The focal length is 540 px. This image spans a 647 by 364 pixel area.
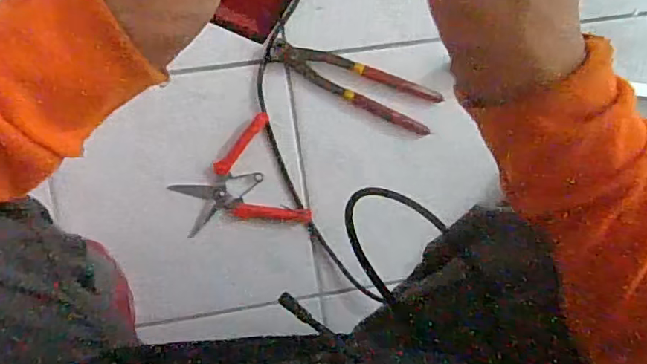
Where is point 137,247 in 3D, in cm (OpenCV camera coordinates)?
(-23.4, 8.3, 67.2)

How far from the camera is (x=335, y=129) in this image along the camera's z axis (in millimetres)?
679

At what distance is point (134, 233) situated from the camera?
66.9 centimetres

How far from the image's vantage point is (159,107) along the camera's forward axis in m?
0.667

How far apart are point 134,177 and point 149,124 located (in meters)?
0.069

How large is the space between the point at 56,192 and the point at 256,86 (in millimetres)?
268

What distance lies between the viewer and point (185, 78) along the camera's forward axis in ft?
2.194

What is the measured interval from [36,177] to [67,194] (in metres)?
0.455

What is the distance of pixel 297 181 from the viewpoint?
2.179ft

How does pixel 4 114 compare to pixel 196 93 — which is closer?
pixel 4 114

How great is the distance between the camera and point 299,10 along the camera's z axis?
0.663 metres

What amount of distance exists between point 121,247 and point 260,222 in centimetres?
17.5

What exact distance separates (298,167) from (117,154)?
8.76 inches

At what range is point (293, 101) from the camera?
66.6 cm

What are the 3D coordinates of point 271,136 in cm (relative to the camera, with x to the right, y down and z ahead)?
(-6.3, -5.6, 65.6)

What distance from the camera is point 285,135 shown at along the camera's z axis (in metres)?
0.661

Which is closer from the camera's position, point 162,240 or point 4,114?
point 4,114

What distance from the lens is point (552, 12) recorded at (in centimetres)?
19.9

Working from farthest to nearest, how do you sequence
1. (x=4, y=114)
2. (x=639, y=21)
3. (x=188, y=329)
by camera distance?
1. (x=639, y=21)
2. (x=188, y=329)
3. (x=4, y=114)

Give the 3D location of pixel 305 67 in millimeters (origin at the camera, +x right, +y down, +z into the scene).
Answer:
(-23, -142, 661)

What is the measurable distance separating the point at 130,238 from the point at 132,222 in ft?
0.064

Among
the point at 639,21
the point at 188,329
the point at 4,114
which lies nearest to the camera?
the point at 4,114

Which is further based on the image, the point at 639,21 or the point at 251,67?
the point at 639,21
